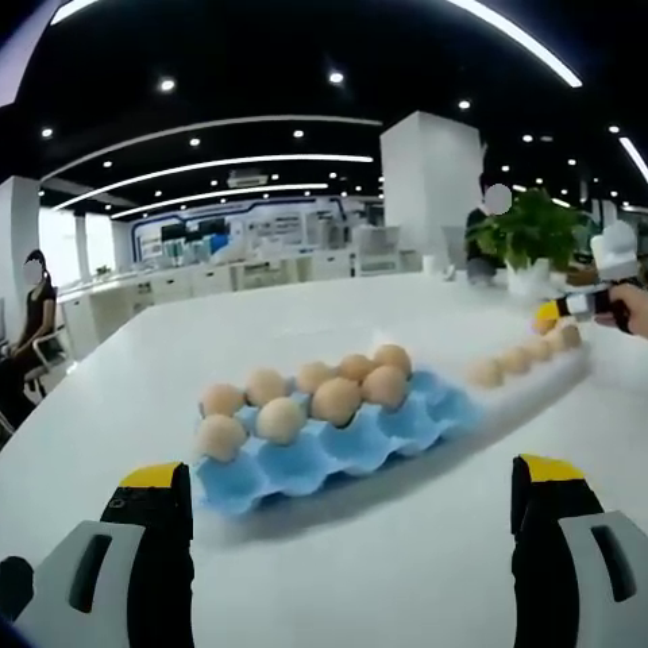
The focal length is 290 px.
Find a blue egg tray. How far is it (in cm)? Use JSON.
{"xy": [435, 412], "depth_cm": 24.4}
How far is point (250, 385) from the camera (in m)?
0.257
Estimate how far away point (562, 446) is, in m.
0.198
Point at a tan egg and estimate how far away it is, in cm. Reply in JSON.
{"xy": [336, 401], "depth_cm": 22.9}
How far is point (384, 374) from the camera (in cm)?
25.0
